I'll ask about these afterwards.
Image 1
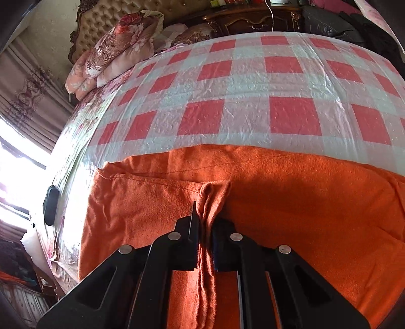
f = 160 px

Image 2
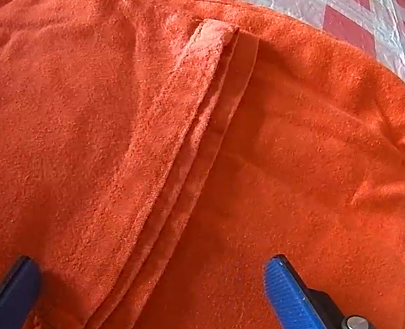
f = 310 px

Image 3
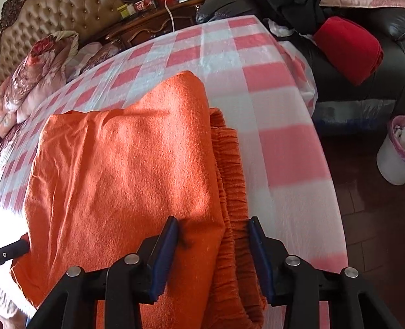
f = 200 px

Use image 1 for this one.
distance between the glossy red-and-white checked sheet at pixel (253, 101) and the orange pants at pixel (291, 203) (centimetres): 12.9
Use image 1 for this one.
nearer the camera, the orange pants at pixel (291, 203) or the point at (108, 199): orange pants at pixel (291, 203)
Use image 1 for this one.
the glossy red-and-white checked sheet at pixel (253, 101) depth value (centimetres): 17.1
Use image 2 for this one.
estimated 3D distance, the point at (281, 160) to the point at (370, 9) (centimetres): 26.8
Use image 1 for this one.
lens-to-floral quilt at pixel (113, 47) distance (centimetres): 64.6
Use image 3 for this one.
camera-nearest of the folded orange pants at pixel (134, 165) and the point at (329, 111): folded orange pants at pixel (134, 165)
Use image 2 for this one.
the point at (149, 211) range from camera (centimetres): 12.1
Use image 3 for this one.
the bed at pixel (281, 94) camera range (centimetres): 18.6
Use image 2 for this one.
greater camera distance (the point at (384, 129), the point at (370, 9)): point at (370, 9)
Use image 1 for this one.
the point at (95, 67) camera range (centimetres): 76.9
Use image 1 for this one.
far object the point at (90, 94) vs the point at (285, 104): point at (90, 94)
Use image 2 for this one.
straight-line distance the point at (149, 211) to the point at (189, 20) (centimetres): 11.1
